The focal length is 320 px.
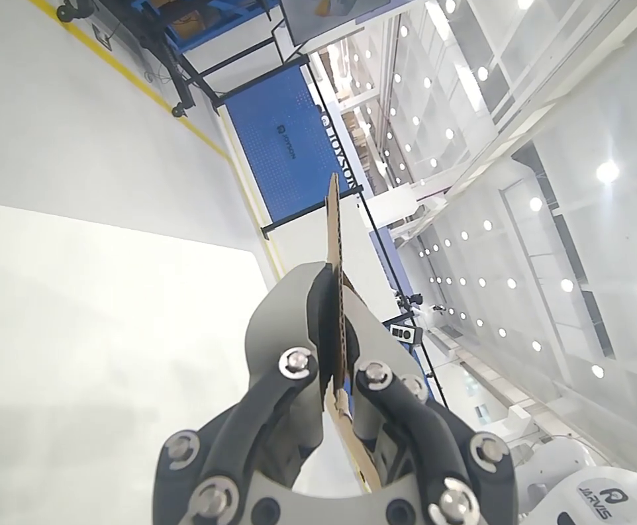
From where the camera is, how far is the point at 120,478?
28.4 cm

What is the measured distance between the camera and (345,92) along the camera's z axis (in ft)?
20.355

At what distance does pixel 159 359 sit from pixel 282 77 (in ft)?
12.599

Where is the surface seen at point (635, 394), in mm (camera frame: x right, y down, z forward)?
(4277, 1748, 3679)

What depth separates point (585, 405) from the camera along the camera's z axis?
4.384 meters

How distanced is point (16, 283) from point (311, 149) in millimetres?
3453

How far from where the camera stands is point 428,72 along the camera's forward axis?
5062 mm

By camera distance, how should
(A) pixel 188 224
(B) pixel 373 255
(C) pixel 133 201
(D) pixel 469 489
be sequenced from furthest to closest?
1. (B) pixel 373 255
2. (A) pixel 188 224
3. (C) pixel 133 201
4. (D) pixel 469 489

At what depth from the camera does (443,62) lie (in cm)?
467.3

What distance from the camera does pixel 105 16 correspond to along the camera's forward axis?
2.021m

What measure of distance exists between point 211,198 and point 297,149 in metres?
1.373

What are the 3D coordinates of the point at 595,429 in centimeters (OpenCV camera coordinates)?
(422.9, 251.9, 419.9)

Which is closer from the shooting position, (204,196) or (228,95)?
(204,196)

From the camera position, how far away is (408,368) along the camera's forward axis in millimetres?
92

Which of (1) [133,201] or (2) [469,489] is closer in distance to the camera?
(2) [469,489]

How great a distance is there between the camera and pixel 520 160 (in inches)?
177.71

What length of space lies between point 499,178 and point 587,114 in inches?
62.27

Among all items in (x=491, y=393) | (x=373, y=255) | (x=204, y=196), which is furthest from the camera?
(x=491, y=393)

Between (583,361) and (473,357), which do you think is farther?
(473,357)

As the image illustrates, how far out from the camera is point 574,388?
183.54 inches

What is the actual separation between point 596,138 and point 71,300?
186.60 inches

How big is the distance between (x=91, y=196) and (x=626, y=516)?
1.735m

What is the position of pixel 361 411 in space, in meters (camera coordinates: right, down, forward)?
(0.012, 0.041, 0.084)
